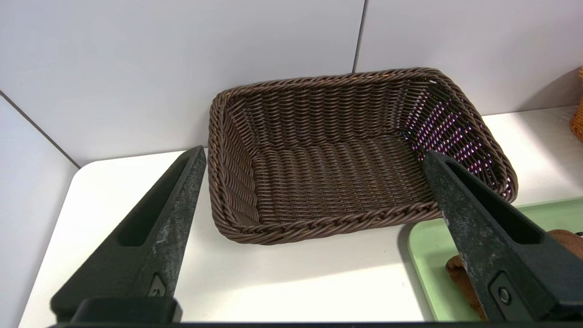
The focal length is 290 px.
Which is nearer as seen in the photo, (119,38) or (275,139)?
(119,38)

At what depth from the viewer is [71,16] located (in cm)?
27.1

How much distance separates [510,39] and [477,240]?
1.277 ft

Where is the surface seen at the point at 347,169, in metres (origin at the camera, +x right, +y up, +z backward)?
(0.075, -0.005, -0.395)

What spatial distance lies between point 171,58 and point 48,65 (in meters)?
0.126

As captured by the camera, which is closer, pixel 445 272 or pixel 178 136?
pixel 445 272

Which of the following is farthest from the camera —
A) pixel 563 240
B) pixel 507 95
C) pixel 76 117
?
pixel 507 95

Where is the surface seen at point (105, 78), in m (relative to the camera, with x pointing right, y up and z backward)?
(-0.208, 0.098, -0.327)

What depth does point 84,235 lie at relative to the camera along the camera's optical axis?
36.0cm

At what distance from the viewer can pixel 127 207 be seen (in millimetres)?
383

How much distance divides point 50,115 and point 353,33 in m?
0.374

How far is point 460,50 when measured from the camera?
361mm

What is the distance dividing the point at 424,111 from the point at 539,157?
19.3cm

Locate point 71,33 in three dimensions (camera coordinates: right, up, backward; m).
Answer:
(-0.215, 0.129, -0.284)

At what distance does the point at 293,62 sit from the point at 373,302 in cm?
28.1

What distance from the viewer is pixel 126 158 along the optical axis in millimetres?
429

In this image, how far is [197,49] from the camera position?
31.5cm

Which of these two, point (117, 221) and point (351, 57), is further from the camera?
point (117, 221)

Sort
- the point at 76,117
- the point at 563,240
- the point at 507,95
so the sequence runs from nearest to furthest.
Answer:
the point at 563,240 → the point at 76,117 → the point at 507,95

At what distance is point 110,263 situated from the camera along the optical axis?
6.8cm

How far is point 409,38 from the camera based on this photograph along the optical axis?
33.8cm

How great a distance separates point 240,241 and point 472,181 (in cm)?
19.6

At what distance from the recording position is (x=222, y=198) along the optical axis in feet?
0.894
